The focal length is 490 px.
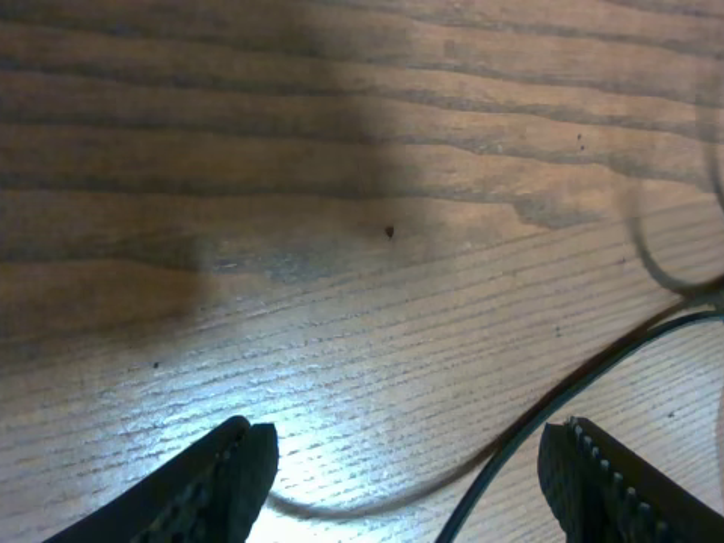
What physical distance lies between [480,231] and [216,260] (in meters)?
0.078

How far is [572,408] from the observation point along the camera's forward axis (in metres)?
0.175

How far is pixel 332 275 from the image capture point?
5.32 inches

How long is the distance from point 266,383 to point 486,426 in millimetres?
76

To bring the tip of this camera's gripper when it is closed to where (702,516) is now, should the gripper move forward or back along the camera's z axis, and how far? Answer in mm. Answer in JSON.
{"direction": "back", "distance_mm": 37}

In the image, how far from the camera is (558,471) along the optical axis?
91 mm

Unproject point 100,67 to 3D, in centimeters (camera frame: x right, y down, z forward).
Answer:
(-5.6, -4.4, 11.0)

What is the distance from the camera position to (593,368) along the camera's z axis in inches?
6.95

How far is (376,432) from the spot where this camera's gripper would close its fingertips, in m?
0.053

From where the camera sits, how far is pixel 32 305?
0.111m

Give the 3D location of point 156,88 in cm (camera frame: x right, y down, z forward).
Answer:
(-4.6, -4.1, 11.4)

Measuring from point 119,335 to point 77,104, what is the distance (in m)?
0.051

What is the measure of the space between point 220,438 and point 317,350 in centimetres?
5.5

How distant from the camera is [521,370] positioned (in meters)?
0.164

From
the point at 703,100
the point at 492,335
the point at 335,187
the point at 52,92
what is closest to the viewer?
the point at 52,92

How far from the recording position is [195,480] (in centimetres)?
7.0

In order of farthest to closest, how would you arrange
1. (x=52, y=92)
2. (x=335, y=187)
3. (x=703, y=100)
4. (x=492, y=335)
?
(x=703, y=100) → (x=492, y=335) → (x=335, y=187) → (x=52, y=92)

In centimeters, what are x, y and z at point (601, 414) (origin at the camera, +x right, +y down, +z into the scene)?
(9.2, 5.5, 18.1)

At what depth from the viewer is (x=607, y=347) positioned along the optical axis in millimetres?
178

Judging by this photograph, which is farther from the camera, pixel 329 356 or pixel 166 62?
pixel 329 356

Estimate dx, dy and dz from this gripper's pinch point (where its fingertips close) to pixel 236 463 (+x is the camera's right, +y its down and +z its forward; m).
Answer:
(-0.030, -0.001, -0.009)

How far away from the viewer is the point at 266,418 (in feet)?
0.438

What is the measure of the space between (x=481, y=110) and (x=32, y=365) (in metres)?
0.132

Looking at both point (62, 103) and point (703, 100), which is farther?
point (703, 100)

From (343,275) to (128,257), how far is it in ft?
0.170

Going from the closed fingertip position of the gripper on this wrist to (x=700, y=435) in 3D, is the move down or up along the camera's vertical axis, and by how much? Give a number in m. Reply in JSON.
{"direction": "down", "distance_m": 0.041}
